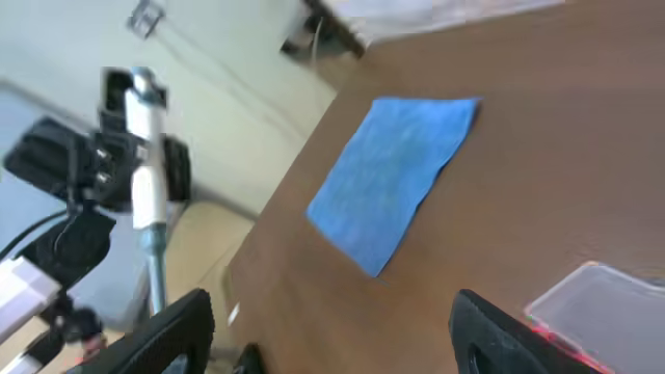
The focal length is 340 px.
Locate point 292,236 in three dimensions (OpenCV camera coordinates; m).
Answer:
(-0.085, 0.104, 0.761)

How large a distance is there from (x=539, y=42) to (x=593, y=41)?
0.244 feet

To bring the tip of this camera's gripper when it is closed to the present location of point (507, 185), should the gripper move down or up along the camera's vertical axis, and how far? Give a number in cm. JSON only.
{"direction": "up", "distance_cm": 4.0}

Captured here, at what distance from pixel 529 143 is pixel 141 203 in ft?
1.398

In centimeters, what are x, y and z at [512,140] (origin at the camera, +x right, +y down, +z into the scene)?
(23.4, -6.3, 43.4)

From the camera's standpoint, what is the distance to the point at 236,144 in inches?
63.48

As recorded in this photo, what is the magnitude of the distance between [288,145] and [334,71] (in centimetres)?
43.8

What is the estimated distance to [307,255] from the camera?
67.7 centimetres

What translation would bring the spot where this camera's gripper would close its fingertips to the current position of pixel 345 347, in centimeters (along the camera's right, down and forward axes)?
(2.1, 19.0, 38.5)

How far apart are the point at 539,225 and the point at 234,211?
144.3 centimetres

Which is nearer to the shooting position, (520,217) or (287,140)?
(520,217)

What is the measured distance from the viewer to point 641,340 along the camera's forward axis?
250 millimetres

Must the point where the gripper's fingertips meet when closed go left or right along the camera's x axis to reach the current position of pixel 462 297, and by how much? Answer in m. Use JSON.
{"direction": "right", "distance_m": 0.035}

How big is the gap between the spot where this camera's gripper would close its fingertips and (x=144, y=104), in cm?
30.8

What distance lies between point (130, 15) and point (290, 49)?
66.1cm

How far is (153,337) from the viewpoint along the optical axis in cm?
7.1

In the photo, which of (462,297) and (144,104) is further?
(144,104)

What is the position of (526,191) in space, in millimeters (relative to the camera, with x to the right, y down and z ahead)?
(224, 2, 387)

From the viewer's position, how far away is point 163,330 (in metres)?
0.074

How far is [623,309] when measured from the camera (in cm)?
26.7

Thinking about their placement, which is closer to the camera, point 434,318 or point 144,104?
point 144,104

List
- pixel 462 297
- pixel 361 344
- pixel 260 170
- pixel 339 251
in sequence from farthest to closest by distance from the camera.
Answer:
pixel 260 170 > pixel 339 251 > pixel 361 344 > pixel 462 297

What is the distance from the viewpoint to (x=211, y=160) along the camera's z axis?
1.568 m

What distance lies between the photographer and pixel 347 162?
72.6 cm

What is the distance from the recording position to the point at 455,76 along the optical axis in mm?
587

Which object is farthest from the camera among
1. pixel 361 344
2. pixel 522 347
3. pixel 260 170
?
pixel 260 170

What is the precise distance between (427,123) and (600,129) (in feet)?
0.841
